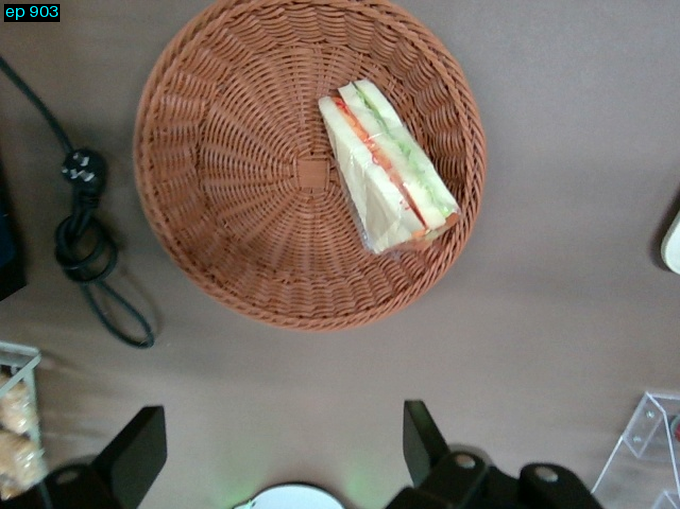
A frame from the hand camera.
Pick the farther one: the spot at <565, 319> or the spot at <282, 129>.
the spot at <565, 319>

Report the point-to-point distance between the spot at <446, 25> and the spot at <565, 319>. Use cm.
around 32.8 cm

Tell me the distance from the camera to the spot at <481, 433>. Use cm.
around 52.7 cm

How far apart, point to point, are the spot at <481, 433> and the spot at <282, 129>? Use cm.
around 44.0 cm

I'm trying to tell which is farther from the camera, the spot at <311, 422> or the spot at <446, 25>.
the spot at <311, 422>

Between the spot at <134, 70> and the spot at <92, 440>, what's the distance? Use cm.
around 48.2 cm

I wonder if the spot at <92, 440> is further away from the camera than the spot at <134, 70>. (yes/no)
yes

